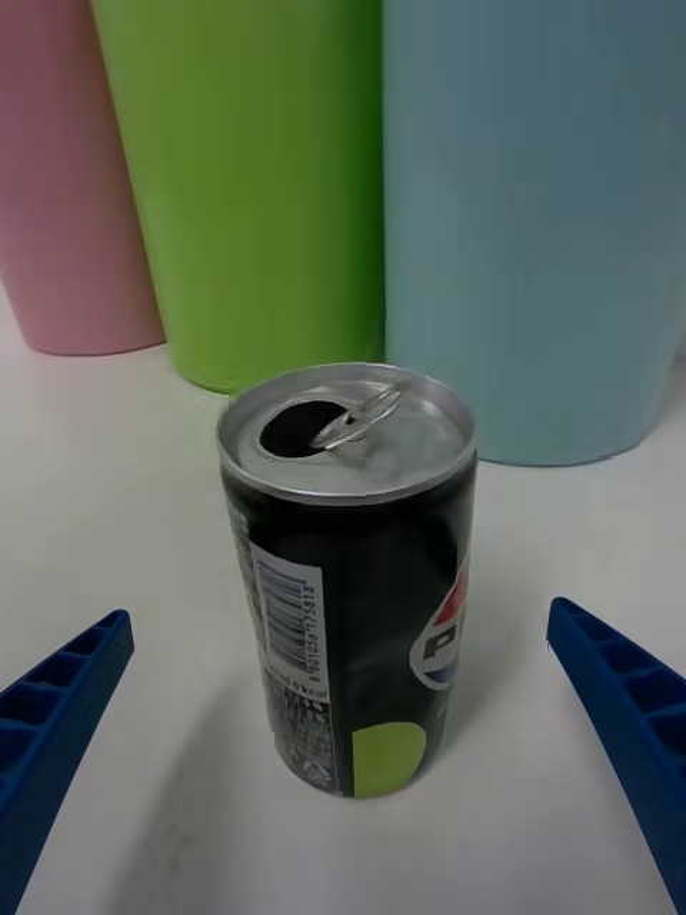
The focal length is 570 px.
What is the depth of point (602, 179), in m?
0.200
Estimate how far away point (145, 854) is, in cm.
14.0
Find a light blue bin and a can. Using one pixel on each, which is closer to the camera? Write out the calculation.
Light blue bin: pixel (536, 198), depth ≈ 20.7 cm
Can: pixel (350, 522), depth ≈ 9.7 cm
Compare the depths: 9.7 < 20.7
Closer to the camera: can
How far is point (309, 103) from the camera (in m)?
0.258
